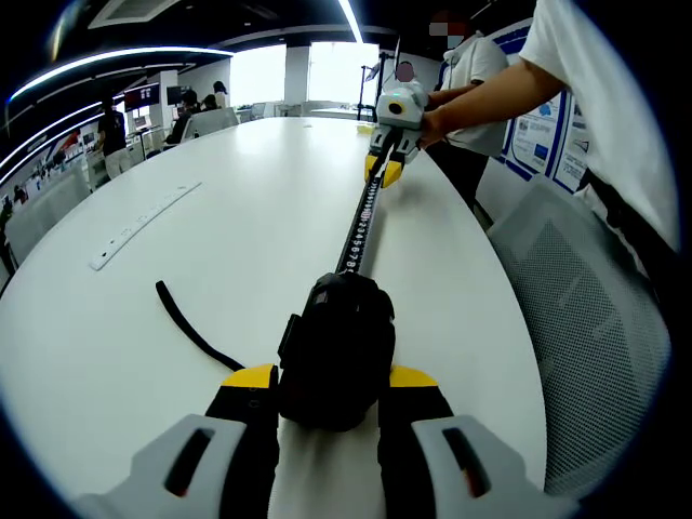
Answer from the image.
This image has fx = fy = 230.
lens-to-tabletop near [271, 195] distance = 0.371 metres
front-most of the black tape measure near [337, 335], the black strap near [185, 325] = The black tape measure
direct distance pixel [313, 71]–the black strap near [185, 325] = 5.972 metres
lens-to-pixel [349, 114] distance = 3.041 metres
